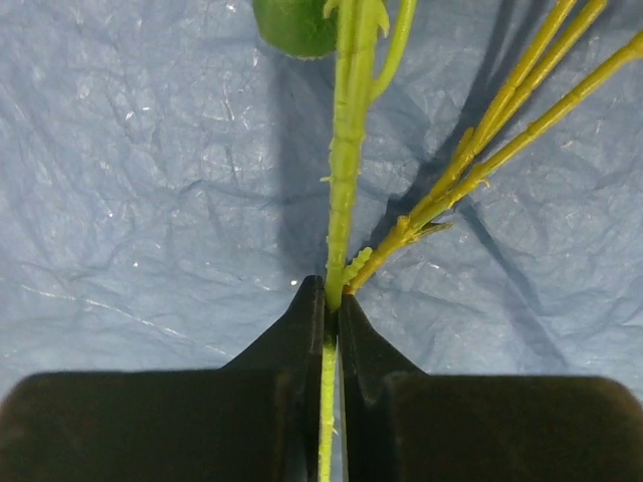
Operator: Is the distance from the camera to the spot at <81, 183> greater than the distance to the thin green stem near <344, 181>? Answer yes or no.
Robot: Yes
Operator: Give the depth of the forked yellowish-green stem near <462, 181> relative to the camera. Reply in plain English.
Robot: I'd say 126 millimeters.
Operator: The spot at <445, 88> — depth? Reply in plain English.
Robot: 112 millimeters.
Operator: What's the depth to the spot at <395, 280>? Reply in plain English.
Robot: It's about 151 millimeters away.
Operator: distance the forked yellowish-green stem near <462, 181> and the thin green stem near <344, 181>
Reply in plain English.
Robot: That's roughly 40 millimeters.
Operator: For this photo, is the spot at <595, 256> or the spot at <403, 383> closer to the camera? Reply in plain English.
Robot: Should be the spot at <403, 383>.
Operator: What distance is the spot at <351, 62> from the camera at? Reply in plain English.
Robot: I'd say 90 millimeters.
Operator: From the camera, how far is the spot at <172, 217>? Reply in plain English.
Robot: Its depth is about 139 millimeters.
